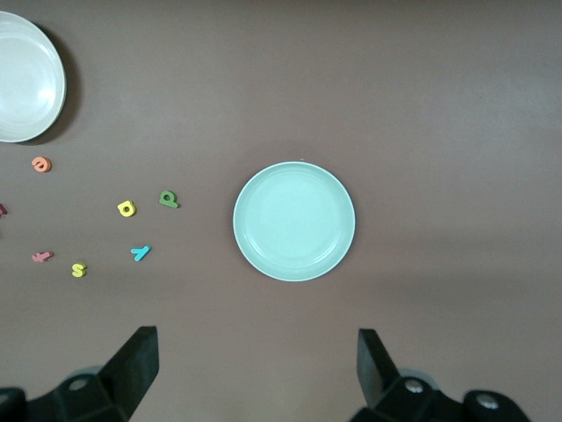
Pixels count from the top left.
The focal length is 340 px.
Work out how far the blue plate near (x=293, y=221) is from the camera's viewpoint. Along the camera's viewing axis, the blue plate near (x=293, y=221) is 0.574 meters out.
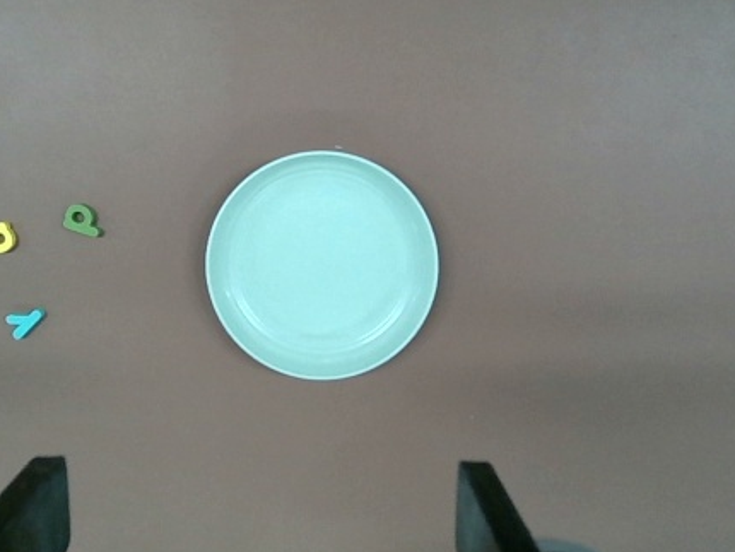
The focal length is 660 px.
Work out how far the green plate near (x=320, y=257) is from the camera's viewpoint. Along the camera's viewing axis, the green plate near (x=320, y=257) is 0.584 meters out.
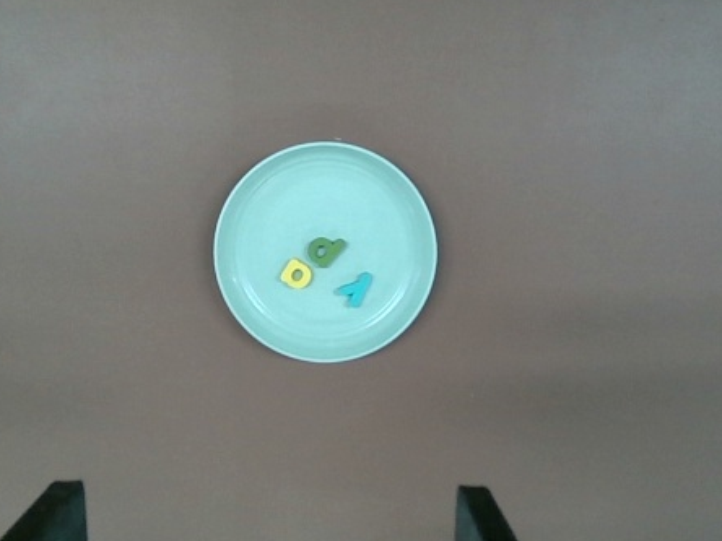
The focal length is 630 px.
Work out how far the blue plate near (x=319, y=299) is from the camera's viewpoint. Along the camera's viewing axis, the blue plate near (x=319, y=299) is 0.587 meters out.
